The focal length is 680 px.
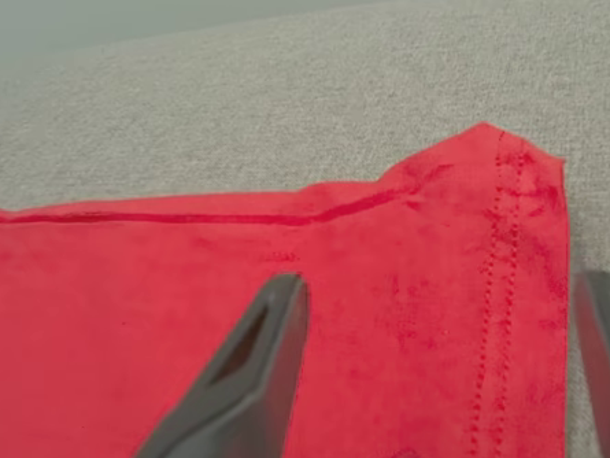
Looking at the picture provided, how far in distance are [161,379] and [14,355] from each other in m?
0.051

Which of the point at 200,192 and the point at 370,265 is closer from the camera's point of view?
the point at 370,265

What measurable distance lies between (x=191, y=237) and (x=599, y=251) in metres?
0.117

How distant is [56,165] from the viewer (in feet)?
0.974

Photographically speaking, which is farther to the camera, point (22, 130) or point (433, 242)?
point (22, 130)

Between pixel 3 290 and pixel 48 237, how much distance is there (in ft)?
0.071

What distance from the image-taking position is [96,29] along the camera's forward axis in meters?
0.759

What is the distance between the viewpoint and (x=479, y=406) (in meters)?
0.131

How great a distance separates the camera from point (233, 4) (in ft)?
2.255

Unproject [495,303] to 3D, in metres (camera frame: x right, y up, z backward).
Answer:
(0.041, -0.016, -0.141)

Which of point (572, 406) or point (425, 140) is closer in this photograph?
point (572, 406)

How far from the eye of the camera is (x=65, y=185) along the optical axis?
280mm

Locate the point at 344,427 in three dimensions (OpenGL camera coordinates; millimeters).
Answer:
(9, -42, -145)

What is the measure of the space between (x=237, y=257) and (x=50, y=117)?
7.30 inches

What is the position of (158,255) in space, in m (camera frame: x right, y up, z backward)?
(-0.042, -0.008, -0.210)

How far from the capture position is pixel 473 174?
0.159 metres

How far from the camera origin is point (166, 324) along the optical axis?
19.0cm

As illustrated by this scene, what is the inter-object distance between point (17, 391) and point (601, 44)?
209 mm

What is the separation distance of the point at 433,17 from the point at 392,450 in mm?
209

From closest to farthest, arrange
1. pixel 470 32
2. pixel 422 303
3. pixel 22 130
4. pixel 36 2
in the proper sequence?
pixel 422 303
pixel 470 32
pixel 22 130
pixel 36 2

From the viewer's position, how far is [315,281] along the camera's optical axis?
179mm

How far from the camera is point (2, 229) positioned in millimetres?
250

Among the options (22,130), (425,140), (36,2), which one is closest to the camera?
(425,140)
